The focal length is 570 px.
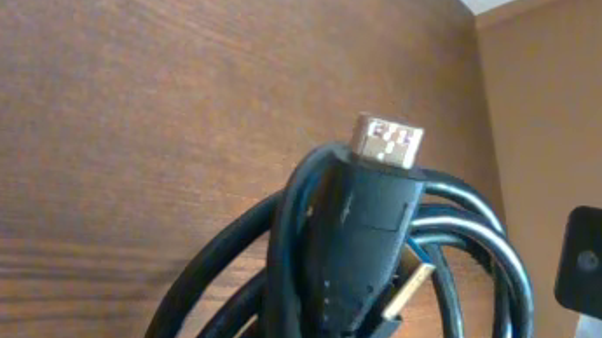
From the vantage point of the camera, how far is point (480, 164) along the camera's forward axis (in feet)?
2.542

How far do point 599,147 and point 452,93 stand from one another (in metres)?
0.227

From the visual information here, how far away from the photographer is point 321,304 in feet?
0.356

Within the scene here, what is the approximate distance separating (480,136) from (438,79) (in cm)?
13.8

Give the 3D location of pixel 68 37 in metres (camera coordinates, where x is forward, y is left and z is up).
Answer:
(0.311, 0.119, 0.067)

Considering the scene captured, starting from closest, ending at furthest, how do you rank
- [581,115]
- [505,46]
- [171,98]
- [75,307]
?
1. [75,307]
2. [171,98]
3. [581,115]
4. [505,46]

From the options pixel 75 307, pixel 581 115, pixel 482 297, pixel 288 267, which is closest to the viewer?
pixel 288 267

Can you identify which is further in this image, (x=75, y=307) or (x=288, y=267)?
(x=75, y=307)

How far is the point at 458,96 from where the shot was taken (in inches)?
29.94

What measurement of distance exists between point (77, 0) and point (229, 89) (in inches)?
4.37

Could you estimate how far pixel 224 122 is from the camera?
1.269ft

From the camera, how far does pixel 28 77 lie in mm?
288

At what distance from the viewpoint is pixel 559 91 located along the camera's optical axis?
2.648 ft

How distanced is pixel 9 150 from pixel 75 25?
3.22 inches

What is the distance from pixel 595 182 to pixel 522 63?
0.213 metres

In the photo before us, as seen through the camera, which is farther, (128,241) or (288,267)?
(128,241)

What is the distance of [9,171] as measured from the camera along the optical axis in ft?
0.881

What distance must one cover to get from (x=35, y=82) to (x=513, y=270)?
0.245 m

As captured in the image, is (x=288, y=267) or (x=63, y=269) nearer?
(x=288, y=267)

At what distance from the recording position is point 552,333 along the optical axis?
0.752 metres

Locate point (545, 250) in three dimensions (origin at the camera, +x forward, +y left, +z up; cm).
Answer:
(78.2, -35.3, -11.6)

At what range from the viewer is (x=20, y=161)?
27.3 centimetres

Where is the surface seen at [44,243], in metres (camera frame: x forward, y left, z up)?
(0.273, 0.118, -0.035)
